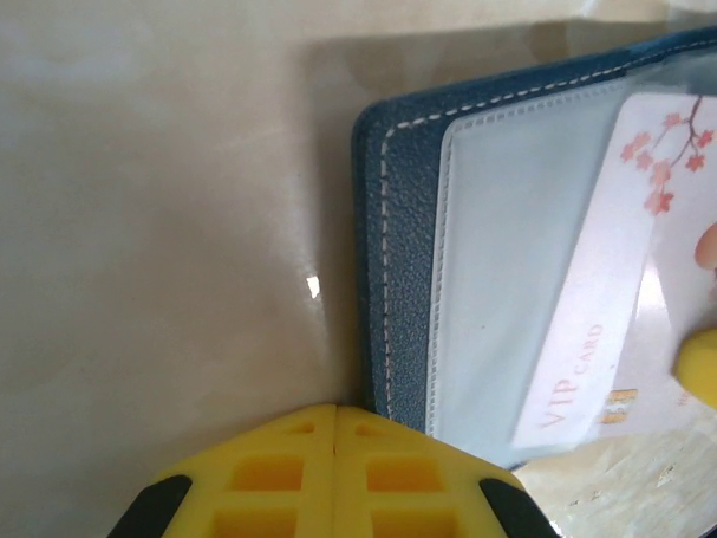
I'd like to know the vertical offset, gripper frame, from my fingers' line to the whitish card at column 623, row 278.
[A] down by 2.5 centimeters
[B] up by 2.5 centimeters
B
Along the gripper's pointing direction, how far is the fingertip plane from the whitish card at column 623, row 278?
1.8 centimeters
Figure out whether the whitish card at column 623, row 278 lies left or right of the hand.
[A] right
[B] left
A
